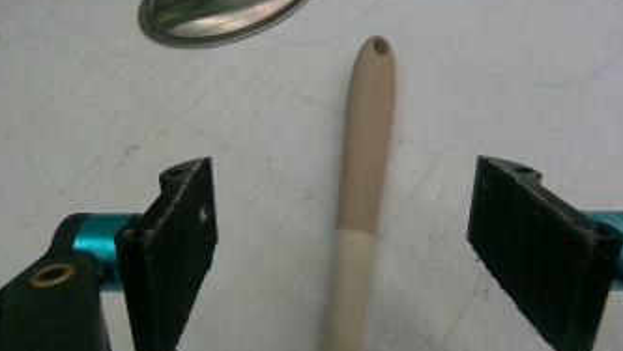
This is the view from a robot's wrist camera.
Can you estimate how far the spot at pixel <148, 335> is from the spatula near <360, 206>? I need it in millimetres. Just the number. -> 116
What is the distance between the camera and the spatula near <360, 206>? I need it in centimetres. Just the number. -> 17.3
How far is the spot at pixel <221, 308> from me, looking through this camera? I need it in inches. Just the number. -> 6.4
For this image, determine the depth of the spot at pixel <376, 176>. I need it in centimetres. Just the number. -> 17.9
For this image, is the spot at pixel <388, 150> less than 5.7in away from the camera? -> no
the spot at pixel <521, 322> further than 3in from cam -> yes
